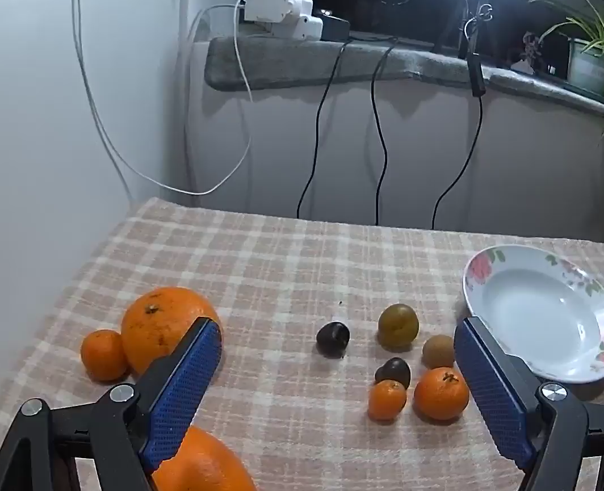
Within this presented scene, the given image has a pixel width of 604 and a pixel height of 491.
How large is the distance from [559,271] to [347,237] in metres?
0.242

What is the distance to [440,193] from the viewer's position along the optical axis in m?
0.570

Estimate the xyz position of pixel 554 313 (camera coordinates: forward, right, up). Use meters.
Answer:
(0.275, 0.247, -0.071)

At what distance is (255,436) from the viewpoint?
0.198 metres

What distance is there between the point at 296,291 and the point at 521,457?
26.3cm

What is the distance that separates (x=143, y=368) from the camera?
204 mm

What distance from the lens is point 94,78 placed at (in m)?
0.290

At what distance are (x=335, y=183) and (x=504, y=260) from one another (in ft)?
1.084

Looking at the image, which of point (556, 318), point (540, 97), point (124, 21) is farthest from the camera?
point (540, 97)

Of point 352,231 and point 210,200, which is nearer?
point 352,231

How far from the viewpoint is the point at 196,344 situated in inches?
3.90

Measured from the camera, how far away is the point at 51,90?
233 mm

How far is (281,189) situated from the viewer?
59.8 centimetres

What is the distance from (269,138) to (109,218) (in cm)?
28.7

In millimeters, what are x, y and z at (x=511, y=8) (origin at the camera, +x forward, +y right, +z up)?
(883, 743, 865)

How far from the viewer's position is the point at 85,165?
0.312m

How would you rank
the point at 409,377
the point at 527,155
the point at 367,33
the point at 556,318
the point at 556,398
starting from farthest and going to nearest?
the point at 367,33 > the point at 527,155 > the point at 556,318 > the point at 409,377 > the point at 556,398

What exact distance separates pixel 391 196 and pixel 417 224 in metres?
0.076

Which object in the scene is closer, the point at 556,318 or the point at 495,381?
the point at 495,381

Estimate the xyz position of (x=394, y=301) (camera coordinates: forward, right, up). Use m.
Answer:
(0.306, 0.083, -0.051)

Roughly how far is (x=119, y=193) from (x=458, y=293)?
1.323 feet

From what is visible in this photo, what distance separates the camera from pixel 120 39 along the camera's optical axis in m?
0.313
